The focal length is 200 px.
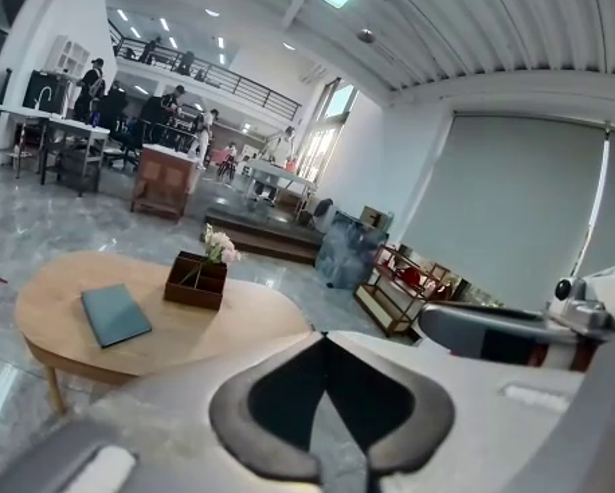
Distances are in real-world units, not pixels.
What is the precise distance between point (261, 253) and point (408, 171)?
2.021m

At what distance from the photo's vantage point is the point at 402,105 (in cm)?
236.5

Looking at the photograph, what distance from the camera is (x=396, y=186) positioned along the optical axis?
2.299 m

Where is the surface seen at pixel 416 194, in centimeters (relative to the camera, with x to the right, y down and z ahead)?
(127.0, -59.8, 210.9)

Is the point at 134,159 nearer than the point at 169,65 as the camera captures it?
Yes

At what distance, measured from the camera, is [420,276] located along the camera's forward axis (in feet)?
6.623

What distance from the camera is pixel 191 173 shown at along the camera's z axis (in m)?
1.957

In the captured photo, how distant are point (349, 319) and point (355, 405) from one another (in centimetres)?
181.0

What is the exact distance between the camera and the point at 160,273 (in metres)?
0.698

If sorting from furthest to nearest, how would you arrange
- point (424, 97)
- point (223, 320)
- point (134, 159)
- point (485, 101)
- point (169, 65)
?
point (169, 65) > point (134, 159) > point (424, 97) > point (485, 101) > point (223, 320)

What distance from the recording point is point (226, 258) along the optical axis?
0.662 m

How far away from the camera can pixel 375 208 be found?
8.303 ft

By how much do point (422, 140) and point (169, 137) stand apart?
385.2 cm

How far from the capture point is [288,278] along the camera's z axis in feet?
6.737

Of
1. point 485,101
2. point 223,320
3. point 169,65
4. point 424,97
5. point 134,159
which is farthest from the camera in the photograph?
point 169,65

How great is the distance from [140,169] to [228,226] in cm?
118.1

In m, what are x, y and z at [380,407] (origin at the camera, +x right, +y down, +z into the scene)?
(0.028, 0.065, 0.067)

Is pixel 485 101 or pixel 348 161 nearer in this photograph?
pixel 485 101

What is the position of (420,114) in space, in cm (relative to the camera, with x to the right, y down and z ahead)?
(147.1, -170.3, 208.9)

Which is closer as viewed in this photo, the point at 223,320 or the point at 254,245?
the point at 223,320

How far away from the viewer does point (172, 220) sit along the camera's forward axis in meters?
2.117

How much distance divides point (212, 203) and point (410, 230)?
257.0cm

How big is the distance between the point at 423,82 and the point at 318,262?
2746mm
